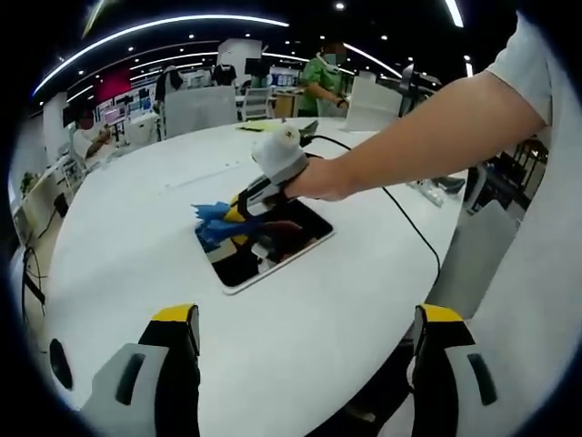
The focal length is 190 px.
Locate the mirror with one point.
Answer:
[272, 250]

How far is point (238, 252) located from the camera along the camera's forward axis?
1.001ft

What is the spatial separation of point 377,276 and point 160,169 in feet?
2.31

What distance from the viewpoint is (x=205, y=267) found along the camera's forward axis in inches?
10.96

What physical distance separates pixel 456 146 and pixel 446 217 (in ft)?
1.48

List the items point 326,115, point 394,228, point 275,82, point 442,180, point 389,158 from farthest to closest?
point 275,82 → point 326,115 → point 442,180 → point 394,228 → point 389,158

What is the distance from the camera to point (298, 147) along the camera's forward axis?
25.8 centimetres

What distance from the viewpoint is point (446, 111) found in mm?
136

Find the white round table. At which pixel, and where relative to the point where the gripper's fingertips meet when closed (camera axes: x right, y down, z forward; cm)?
[136, 246], offset (-32.7, -0.6, 15.4)

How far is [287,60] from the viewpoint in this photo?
175.36 inches

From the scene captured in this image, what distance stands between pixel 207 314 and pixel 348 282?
21.7cm

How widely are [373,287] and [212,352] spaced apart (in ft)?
0.84

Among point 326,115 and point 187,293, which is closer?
point 187,293

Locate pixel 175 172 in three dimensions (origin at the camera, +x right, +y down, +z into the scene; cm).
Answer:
(-40.4, -16.3, 50.2)

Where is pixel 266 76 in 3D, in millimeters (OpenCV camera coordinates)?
(-720, -2991, 3058)

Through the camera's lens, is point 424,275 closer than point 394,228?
Yes

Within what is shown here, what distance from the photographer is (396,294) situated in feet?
0.91

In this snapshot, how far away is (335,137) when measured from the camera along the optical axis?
92.6 centimetres

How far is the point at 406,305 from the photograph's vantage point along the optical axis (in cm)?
26.2
